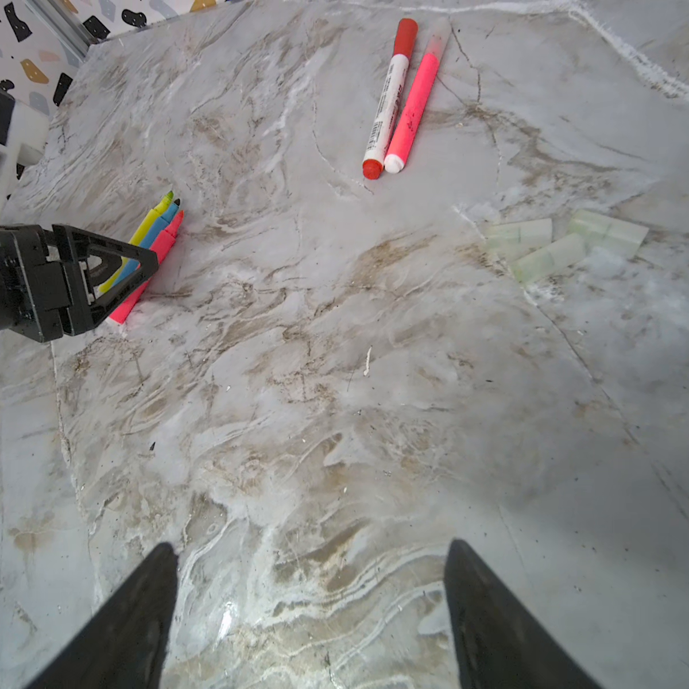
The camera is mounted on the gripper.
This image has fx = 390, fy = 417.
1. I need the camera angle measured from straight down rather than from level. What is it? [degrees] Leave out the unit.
28
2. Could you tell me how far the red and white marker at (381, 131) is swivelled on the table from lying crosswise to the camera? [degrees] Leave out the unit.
75
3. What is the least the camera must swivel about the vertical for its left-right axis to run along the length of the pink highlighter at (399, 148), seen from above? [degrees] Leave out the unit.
73
